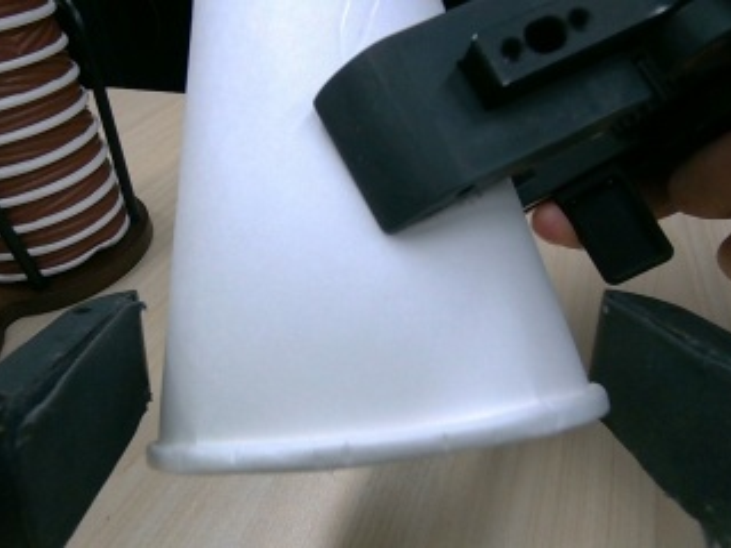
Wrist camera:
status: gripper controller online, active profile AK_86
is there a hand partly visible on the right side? yes, part of one
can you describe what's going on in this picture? an upside-down white paper cup is in the middle of the view, with a dark gripper jaw on either side of it. a hand on the right is holding a black clamp-like tool against the cup. behind it there's a light wood surface and a brown thing with white stripes on the left.
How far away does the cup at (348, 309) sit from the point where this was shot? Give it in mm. 70 mm
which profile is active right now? the active profile is AK_86.
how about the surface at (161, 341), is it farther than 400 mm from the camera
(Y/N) N
